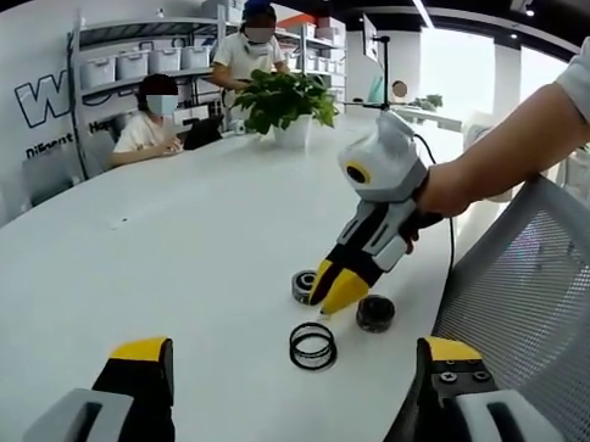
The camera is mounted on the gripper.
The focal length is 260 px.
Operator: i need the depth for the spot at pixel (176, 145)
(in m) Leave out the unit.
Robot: 1.072
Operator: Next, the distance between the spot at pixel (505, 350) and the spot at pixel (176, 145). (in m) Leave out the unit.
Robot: 1.269
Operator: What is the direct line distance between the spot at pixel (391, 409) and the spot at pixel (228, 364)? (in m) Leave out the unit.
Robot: 0.161
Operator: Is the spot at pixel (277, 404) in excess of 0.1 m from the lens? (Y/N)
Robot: Y.
